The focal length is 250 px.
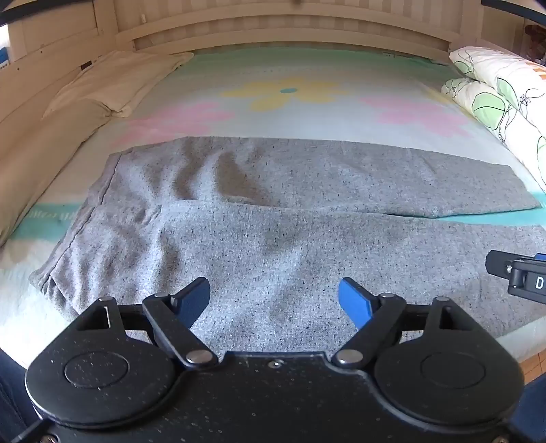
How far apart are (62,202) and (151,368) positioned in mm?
496

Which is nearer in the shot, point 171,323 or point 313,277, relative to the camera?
point 171,323

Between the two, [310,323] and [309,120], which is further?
[309,120]

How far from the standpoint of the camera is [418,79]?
761mm

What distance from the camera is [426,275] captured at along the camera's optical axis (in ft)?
0.797

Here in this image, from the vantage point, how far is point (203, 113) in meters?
0.550

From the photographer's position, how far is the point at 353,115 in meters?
0.509

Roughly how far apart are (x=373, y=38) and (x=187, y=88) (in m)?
0.952

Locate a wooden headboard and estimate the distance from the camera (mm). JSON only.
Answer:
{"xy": [273, 30], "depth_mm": 961}

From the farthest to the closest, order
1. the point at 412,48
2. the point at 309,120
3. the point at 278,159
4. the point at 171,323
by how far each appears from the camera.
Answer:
the point at 412,48, the point at 309,120, the point at 278,159, the point at 171,323

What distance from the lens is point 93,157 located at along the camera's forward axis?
0.465 metres

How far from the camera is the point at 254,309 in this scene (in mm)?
226

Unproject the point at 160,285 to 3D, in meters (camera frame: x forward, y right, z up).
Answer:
(0.239, -0.119, -0.058)

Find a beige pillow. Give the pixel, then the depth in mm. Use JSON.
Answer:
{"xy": [113, 81], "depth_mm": 677}

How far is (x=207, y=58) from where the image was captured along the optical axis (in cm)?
97.1

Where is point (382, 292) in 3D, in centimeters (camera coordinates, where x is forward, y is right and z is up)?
(23.6, 10.5, -6.3)

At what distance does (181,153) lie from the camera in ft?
1.277

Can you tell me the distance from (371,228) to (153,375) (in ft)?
0.891

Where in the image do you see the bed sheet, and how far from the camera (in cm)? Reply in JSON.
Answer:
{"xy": [290, 99], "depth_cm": 58.0}

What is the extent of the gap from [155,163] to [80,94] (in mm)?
669
